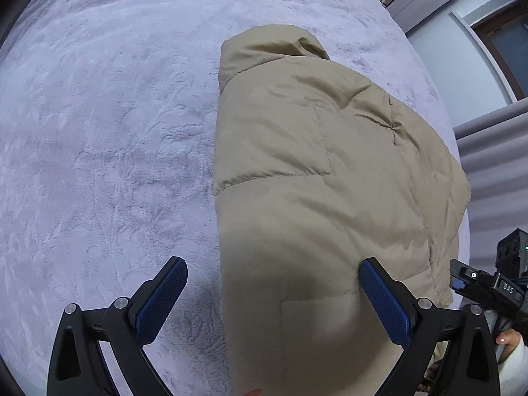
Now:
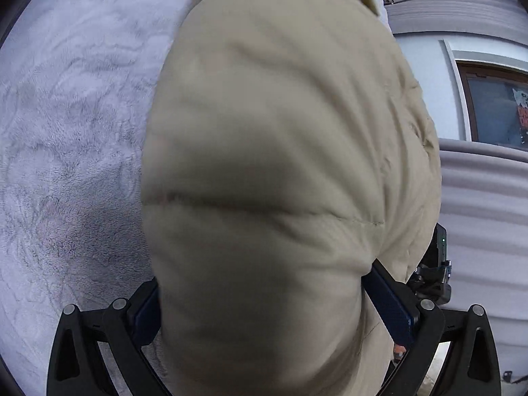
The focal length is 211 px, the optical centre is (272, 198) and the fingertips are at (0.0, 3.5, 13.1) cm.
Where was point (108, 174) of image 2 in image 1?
[199, 193]
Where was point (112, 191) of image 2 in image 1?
[203, 202]
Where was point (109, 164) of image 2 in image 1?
[199, 187]
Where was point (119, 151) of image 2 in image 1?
[205, 180]
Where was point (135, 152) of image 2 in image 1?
[213, 179]
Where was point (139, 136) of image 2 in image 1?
[216, 170]
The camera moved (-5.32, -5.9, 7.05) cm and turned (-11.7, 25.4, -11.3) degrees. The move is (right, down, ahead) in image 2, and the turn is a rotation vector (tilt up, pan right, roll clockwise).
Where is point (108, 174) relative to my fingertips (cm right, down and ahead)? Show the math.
Match in image 1: (199, 193)
Lens distortion: too large to triangulate
Estimated depth ~ 11.2 cm
Right of the camera ~ -11.4 cm
Down from the camera ~ -1.7 cm
Offset = (right, down, depth) - fingertips = (-11.4, -1.7, 11.2) - (0.0, 3.5, 13.1) = (-11.4, -5.2, -1.9) cm
Between the fingers? no
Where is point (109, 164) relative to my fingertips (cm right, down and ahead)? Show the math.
Match in image 1: (199, 187)
Lens distortion: too large to triangulate
Estimated depth ~ 11.2 cm
Right of the camera ~ -11.3 cm
Down from the camera ~ -2.4 cm
Offset = (right, down, depth) - fingertips = (-11.3, -2.4, 11.2) - (0.0, 3.5, 13.1) = (-11.3, -5.9, -1.9) cm
Between the fingers? no
